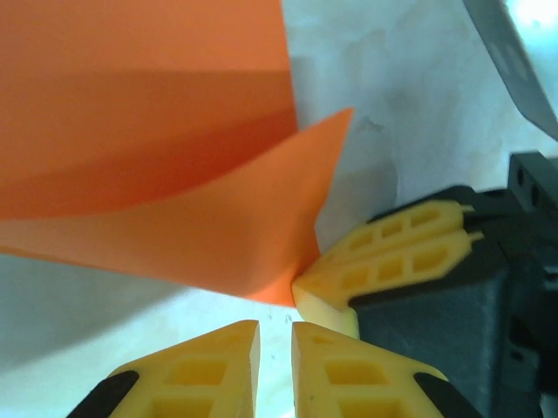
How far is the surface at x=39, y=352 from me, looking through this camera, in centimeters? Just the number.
9.1
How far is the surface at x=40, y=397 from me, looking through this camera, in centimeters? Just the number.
9.5
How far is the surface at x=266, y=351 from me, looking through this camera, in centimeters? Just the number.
13.6
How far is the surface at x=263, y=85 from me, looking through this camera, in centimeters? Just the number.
9.9
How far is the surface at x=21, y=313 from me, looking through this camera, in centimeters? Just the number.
8.5
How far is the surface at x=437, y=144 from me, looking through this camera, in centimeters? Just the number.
14.8
